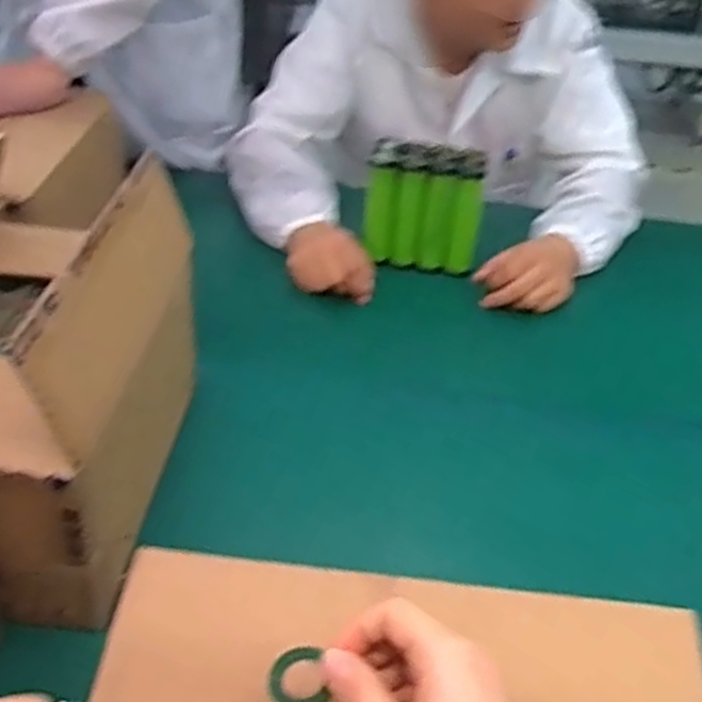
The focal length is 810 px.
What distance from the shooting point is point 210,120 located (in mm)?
1188

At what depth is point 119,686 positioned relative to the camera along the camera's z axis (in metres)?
0.377

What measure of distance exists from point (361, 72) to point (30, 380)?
865mm

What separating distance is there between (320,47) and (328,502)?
0.691 m

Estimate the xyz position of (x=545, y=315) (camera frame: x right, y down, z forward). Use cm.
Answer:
(22.5, -4.1, 94.0)

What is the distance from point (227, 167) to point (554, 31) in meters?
0.499

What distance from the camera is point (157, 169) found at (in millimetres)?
669

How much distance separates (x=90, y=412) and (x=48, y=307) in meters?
0.070

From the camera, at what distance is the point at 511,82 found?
116.7 centimetres

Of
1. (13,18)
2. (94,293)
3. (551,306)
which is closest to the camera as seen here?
(94,293)

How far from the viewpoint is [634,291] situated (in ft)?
3.237

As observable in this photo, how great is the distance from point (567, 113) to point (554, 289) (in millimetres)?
362

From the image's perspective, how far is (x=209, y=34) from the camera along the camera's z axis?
3.687 feet

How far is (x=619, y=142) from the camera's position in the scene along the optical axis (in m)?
1.156

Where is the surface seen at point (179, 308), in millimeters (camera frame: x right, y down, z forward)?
(-147, -37, 698)

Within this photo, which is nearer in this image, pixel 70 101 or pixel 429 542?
pixel 429 542

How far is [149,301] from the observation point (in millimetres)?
596

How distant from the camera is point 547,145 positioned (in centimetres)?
119.6

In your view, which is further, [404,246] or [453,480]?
[404,246]

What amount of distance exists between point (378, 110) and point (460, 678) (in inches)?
40.48

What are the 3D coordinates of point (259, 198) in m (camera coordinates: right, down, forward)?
(-0.114, -0.190, 1.014)

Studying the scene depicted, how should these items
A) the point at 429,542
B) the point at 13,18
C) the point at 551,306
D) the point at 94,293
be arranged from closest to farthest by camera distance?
the point at 94,293 < the point at 429,542 < the point at 551,306 < the point at 13,18

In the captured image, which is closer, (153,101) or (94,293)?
(94,293)
